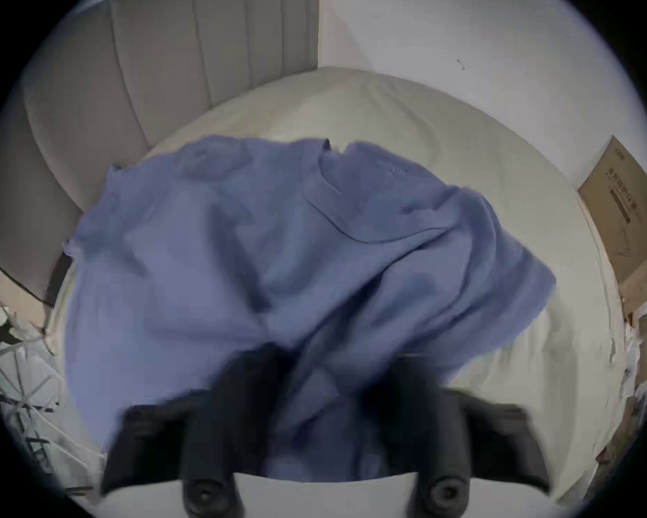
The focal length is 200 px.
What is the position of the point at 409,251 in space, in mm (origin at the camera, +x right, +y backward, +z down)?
(67, -147, -6)

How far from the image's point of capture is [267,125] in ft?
0.756

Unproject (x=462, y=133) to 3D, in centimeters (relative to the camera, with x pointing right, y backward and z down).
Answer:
(27.1, -27.8, -24.7)

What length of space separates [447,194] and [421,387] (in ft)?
0.597

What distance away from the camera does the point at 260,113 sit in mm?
259

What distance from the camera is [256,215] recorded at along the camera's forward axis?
0.174 metres

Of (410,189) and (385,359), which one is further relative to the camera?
(410,189)

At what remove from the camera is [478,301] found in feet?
0.466

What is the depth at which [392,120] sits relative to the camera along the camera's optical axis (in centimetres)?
25.4

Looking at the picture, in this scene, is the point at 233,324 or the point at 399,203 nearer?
the point at 233,324

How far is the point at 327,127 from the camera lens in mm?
225

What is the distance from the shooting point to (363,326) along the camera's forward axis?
0.123 m

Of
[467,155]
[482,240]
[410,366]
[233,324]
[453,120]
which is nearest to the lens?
[410,366]

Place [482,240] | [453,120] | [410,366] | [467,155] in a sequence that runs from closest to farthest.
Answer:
[410,366] < [482,240] < [467,155] < [453,120]

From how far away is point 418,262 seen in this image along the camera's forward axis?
137 mm

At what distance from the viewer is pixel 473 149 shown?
0.244 metres

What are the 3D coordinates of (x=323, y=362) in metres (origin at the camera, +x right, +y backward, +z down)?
(0.000, -0.117, 0.066)

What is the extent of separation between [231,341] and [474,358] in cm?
19.0

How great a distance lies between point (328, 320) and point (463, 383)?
102 mm

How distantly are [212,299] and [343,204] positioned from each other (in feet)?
0.427

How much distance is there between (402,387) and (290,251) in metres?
0.120

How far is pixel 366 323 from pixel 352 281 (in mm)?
29

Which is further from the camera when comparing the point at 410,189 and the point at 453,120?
the point at 453,120
